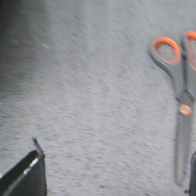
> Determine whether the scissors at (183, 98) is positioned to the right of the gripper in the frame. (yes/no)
yes
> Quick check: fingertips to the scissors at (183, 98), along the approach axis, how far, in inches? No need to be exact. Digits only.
8
